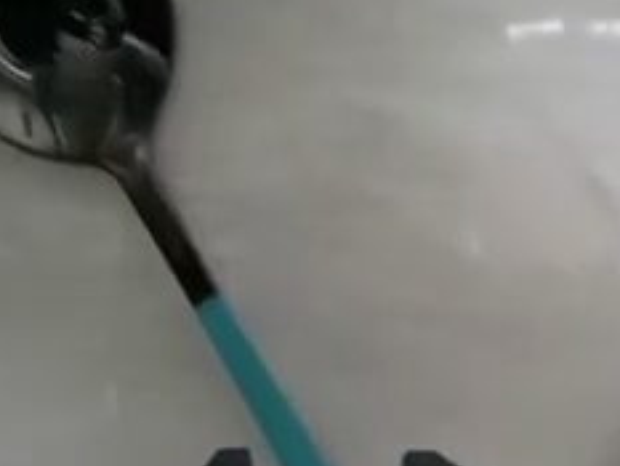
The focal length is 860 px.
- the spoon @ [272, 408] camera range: 13cm.
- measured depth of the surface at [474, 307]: 13cm.
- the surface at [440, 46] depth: 13cm.
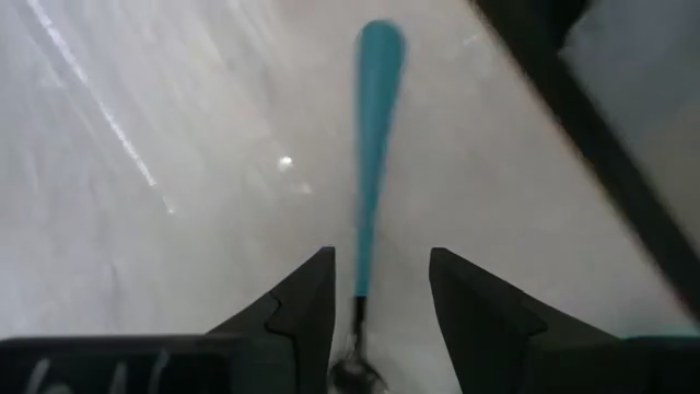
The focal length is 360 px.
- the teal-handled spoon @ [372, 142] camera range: 13cm.
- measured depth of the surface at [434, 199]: 13cm.
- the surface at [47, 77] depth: 12cm.
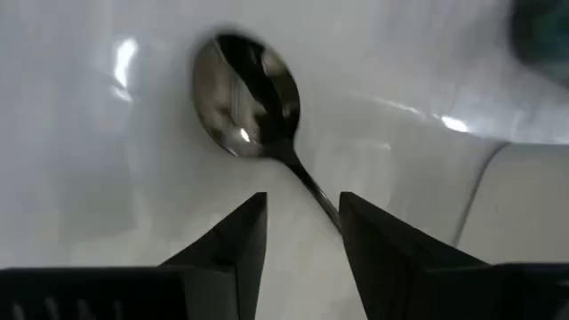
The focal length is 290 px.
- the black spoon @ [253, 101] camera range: 12cm.
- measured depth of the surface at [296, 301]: 15cm.
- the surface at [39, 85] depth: 10cm.
